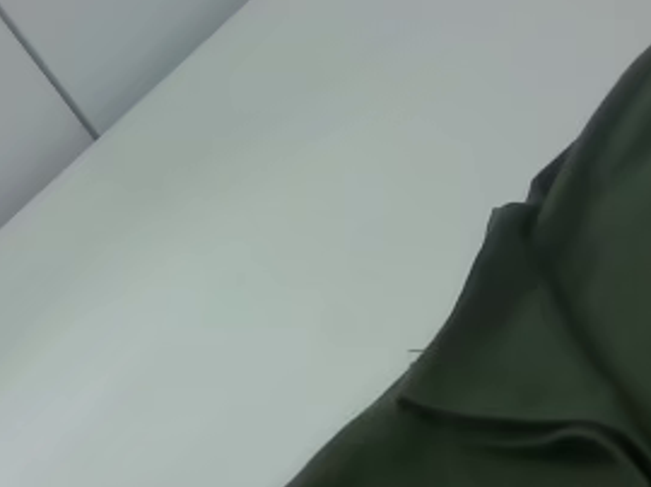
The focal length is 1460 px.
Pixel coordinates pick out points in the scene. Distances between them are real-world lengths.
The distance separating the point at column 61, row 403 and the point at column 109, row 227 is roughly 12.9 centimeters.
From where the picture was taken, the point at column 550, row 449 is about 42.1 centimeters away.
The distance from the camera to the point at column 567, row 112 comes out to 56.2 centimeters.
